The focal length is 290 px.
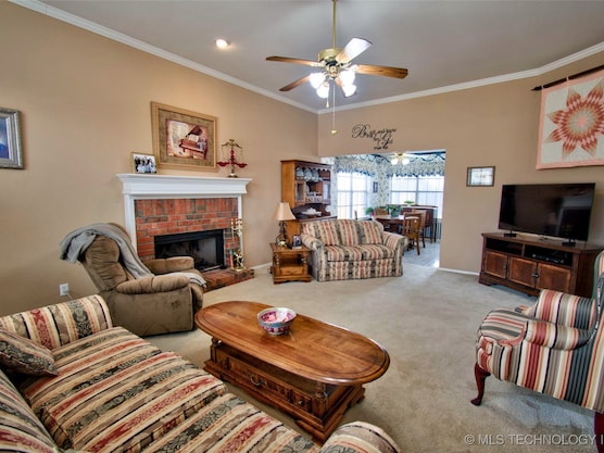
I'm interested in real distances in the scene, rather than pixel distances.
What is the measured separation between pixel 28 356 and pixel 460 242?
503cm

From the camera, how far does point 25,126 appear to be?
8.95ft

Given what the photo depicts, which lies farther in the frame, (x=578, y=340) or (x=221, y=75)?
(x=221, y=75)

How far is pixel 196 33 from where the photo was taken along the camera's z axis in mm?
3134

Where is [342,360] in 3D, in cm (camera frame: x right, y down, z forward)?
(22, 70, 154)

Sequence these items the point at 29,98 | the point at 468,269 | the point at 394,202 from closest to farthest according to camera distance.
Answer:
the point at 29,98
the point at 468,269
the point at 394,202

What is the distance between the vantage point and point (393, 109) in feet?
16.7

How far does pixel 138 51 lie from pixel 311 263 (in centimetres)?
349

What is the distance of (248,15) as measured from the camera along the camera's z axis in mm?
2783

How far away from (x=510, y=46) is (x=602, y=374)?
11.3 feet

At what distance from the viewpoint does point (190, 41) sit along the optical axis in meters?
3.32

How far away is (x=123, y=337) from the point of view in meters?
1.82

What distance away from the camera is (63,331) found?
1788 millimetres

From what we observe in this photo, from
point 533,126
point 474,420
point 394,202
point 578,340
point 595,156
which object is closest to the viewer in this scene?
point 578,340

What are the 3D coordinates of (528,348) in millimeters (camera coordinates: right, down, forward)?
(1218, 653, 1550)

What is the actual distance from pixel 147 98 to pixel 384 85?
3.28 meters

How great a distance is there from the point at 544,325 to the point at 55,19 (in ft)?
14.9

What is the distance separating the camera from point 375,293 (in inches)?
149

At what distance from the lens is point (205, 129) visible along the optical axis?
4124mm

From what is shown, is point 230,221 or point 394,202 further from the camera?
point 394,202

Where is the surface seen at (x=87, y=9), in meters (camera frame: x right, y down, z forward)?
(-1.97, -2.00, 2.77)

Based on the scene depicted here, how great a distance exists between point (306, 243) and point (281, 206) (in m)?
0.70

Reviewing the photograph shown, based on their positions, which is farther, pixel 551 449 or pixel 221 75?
pixel 221 75
